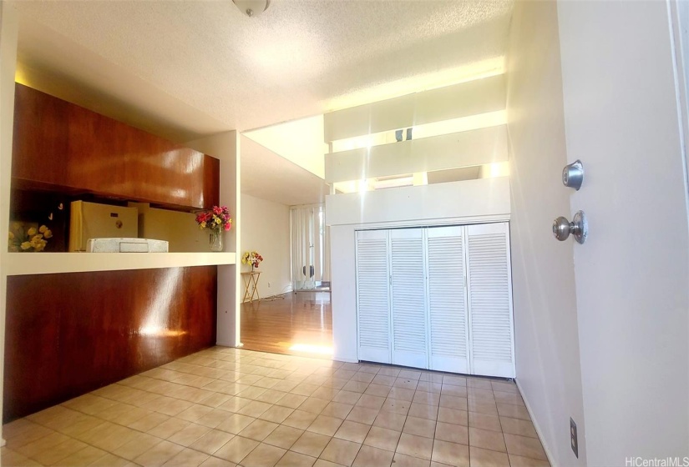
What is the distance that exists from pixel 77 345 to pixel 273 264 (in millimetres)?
5389

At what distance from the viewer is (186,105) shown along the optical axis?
9.66 ft

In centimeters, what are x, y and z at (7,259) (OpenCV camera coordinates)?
(-229, 18, 180)

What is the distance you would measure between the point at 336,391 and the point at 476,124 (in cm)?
304

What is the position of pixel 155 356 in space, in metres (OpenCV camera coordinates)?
(-2.06, 1.35, 2.90)

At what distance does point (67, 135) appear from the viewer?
2.23 metres

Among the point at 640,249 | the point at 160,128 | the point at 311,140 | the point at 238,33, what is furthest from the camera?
the point at 311,140

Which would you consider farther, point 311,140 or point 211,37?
point 311,140

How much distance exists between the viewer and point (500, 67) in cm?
249

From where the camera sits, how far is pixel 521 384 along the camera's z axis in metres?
2.18

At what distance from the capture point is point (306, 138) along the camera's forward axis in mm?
4812

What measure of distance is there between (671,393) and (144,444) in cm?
246

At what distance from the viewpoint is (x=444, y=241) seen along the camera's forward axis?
104 inches

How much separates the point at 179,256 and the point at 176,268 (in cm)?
32

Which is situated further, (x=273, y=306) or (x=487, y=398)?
(x=273, y=306)

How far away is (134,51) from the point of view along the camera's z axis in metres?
2.15

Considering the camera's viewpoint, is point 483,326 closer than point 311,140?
Yes

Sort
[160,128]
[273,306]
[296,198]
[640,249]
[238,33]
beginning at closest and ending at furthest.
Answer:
[640,249] → [238,33] → [160,128] → [273,306] → [296,198]

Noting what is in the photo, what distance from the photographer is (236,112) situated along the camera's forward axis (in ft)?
10.3

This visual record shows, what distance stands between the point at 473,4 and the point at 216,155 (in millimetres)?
3308

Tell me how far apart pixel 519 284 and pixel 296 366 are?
2.31 meters

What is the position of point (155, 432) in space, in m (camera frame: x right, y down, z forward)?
(-1.29, 1.36, 1.81)

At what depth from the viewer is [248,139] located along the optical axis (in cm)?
378
